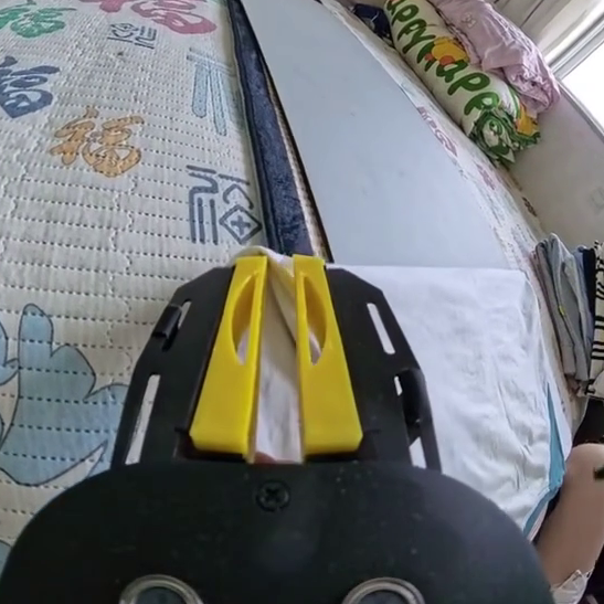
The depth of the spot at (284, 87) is 39.8 cm.
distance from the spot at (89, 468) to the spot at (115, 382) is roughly 5.6 cm
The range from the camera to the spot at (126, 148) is 22.8 cm.
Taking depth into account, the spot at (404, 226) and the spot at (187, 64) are 37.2 cm apart.
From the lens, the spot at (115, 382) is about 17.1 cm away.
